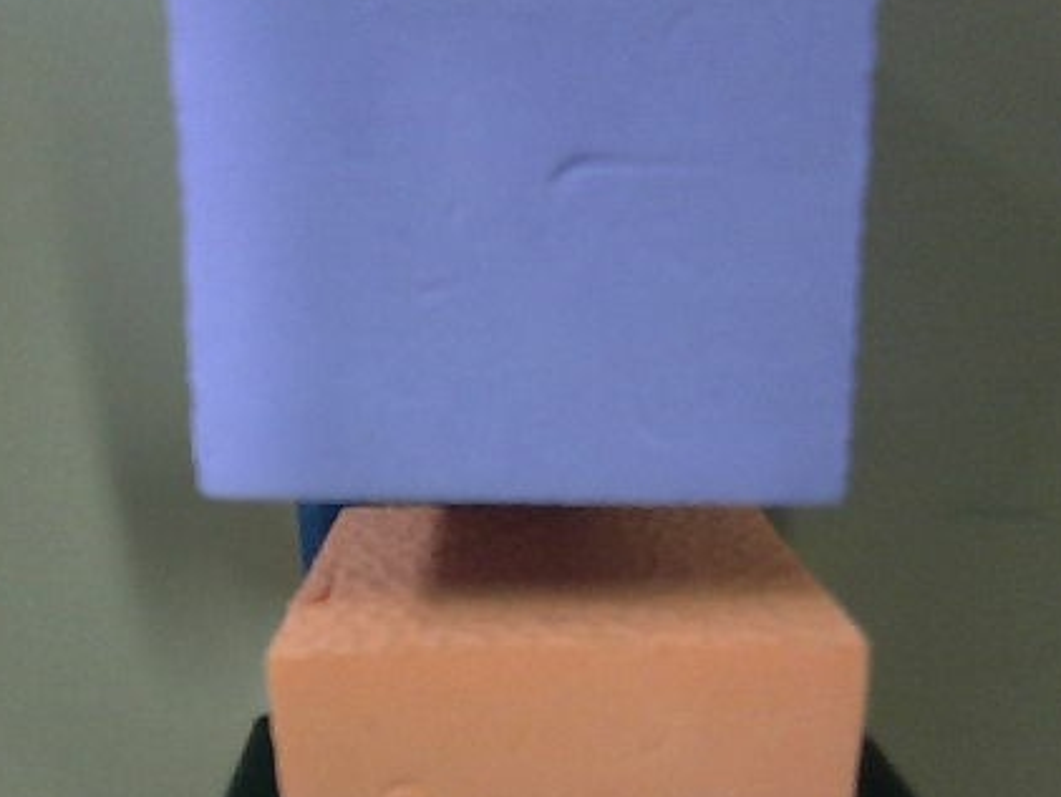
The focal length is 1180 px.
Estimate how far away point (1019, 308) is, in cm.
16.5
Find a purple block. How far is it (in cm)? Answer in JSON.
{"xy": [527, 137], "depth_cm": 9.8}
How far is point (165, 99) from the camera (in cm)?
16.3
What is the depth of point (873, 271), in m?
0.165
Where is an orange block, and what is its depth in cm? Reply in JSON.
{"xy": [565, 730], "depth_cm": 11.5}
